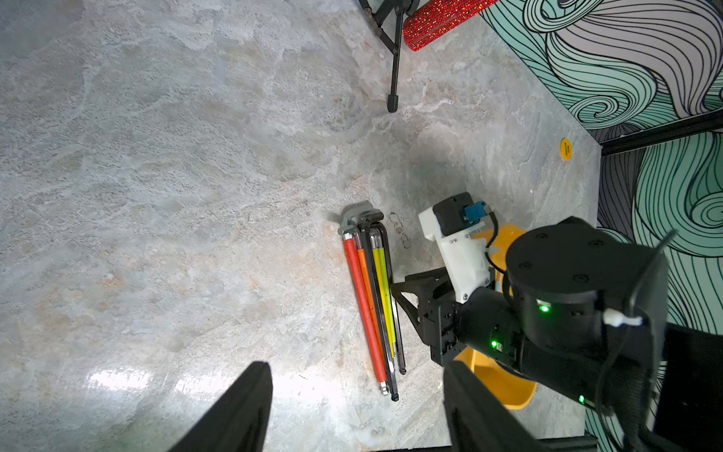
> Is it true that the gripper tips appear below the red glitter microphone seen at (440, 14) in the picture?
yes
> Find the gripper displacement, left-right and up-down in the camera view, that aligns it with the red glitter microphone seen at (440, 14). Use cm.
9.8 cm right, 16.4 cm up
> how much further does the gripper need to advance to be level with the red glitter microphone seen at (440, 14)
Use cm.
30.9 cm
